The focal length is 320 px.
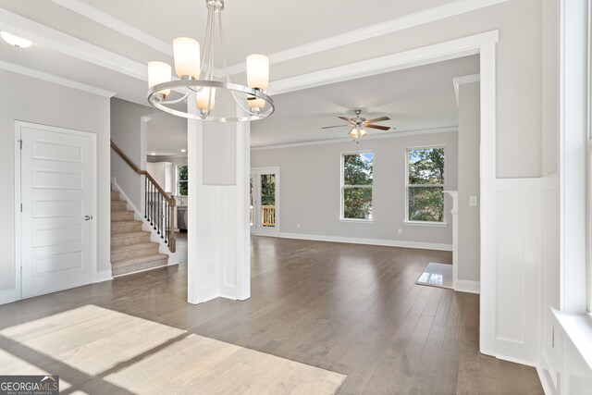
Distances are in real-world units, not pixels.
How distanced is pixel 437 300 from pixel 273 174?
6.73 m

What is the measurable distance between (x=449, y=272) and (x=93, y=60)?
536 cm

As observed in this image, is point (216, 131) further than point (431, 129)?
No

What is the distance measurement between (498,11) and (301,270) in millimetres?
4100

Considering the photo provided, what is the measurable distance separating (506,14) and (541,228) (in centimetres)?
160

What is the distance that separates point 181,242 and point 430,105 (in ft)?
21.3

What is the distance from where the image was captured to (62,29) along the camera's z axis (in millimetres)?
2525

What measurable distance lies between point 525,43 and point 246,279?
3365mm

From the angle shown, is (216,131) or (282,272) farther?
(282,272)

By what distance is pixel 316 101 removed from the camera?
5184 millimetres

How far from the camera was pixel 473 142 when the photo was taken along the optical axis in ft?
13.2

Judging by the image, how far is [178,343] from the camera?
2.58m

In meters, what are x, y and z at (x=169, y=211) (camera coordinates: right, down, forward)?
(-2.31, 0.25, 5.85)

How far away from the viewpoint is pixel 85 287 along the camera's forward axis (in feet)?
13.9

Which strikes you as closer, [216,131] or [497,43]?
[497,43]

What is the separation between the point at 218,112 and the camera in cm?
386

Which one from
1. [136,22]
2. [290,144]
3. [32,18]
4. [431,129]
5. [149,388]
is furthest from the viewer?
[290,144]

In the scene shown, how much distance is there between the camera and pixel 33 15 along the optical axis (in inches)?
93.0

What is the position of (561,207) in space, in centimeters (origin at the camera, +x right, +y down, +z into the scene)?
(134, 5, 162)

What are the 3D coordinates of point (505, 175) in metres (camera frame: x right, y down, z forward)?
(1.57, -0.17, 2.39)

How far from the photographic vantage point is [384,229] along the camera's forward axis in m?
7.96

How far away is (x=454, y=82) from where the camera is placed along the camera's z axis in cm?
409

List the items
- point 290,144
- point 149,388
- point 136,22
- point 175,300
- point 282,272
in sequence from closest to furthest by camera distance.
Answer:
point 149,388
point 136,22
point 175,300
point 282,272
point 290,144
